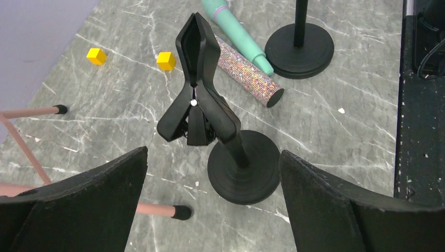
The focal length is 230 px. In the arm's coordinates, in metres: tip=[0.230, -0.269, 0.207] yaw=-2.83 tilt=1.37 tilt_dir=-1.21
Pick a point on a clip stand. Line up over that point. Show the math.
Clip stand: at (197, 89)
Going straight down, the gripper lands at: (249, 200)
Error right in the picture ≈ -0.001 m
Error up in the picture ≈ 0.029 m
Picture right, in the arm's axes = (cos(yaw), sin(yaw)) = (cos(-2.83), sin(-2.83)) = (-0.952, -0.307)
Picture up, in the arm's axes = (-sin(yaw), cos(yaw)) = (0.307, -0.952)
Move = error right × picture right + error up × picture up = -0.001 × (-0.952, -0.307) + 0.029 × (0.307, -0.952) = (0.010, -0.027) m
Goal = tip + move = (0.230, -0.269) + (0.010, -0.027) = (0.240, -0.296) m
Length of the move = √(0.010² + (-0.027)²) = 0.029 m
Already lined up (within 0.02 m)? 0.029 ≥ 0.02, so no
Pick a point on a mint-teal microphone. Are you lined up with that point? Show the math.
Mint-teal microphone: at (233, 29)
Going straight down, the gripper lands at: (249, 200)
Error right in the picture ≈ -0.011 m
Error up in the picture ≈ 0.295 m
Picture right, in the arm's axes = (cos(yaw), sin(yaw)) = (cos(-2.83), sin(-2.83)) = (-0.952, -0.307)
Picture up, in the arm's axes = (-sin(yaw), cos(yaw)) = (0.307, -0.952)
Move = error right × picture right + error up × picture up = -0.011 × (-0.952, -0.307) + 0.295 × (0.307, -0.952) = (0.101, -0.277) m
Goal = tip + move = (0.230, -0.269) + (0.101, -0.277) = (0.331, -0.546) m
Length of the move = √(0.101² + (-0.277)²) = 0.295 m
Lined up (within 0.02 m)? 0.295 ≥ 0.02, so no
